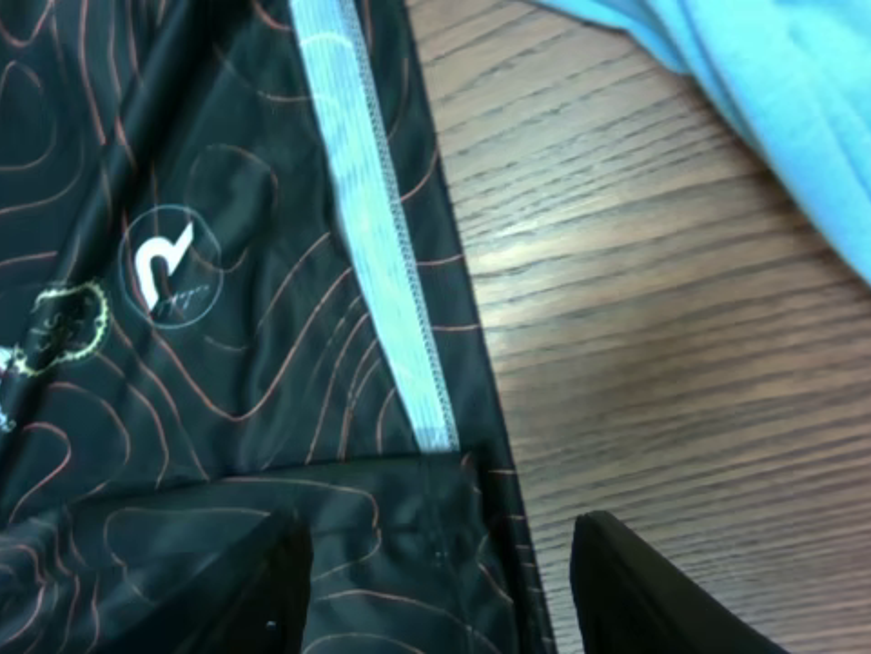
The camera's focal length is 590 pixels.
Q1. how far forward must the claw go to be level with the black garment at (131,391)
Options: 121mm | 74mm | 199mm
A1. 121mm

Q2. How far must I translate sideways so my jaws align with the black garment at (131,391)?
Options: 119mm to the right | 119mm to the left
A2. 119mm to the left

